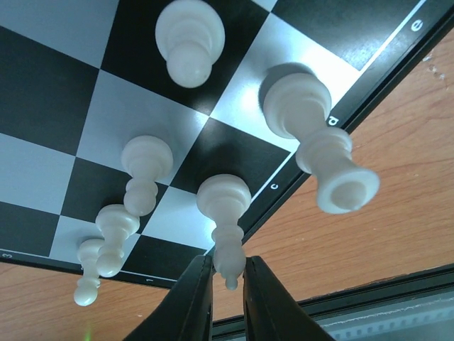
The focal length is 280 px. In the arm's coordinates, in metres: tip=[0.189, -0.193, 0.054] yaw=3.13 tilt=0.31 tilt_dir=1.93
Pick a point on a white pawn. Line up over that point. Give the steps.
White pawn: pixel (189, 33)
Spot straight below the gripper: (221, 216)
Error right in the picture ≈ -0.007 m
Error up in the picture ≈ 0.072 m
Picture right, in the arm's axes = (cos(yaw), sin(yaw)) = (cos(3.13), sin(3.13)) = (-1.000, 0.012)
Picture up, in the arm's axes = (-sin(yaw), cos(yaw)) = (-0.012, -1.000)
Move = error right × picture right + error up × picture up = -0.007 × (-1.000, 0.012) + 0.072 × (-0.012, -1.000) = (0.006, -0.072) m
Goal = tip + move = (0.189, -0.193) + (0.006, -0.072) = (0.195, -0.265) m
Length of the move = √(0.006² + (-0.072)²) = 0.072 m
Lined up already (within 0.02 m)? 0.072 ≥ 0.02, so no
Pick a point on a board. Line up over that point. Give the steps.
Board: pixel (87, 85)
Spot straight below the gripper: (221, 216)
Error right in the picture ≈ -0.035 m
Error up in the picture ≈ 0.059 m
Picture right, in the arm's axes = (cos(yaw), sin(yaw)) = (cos(3.13), sin(3.13)) = (-1.000, 0.012)
Picture up, in the arm's axes = (-sin(yaw), cos(yaw)) = (-0.012, -1.000)
Move = error right × picture right + error up × picture up = -0.035 × (-1.000, 0.012) + 0.059 × (-0.012, -1.000) = (0.034, -0.059) m
Goal = tip + move = (0.189, -0.193) + (0.034, -0.059) = (0.223, -0.252) m
Length of the move = √(0.034² + (-0.059)²) = 0.068 m
Lined up already (within 0.02 m)? 0.068 ≥ 0.02, so no
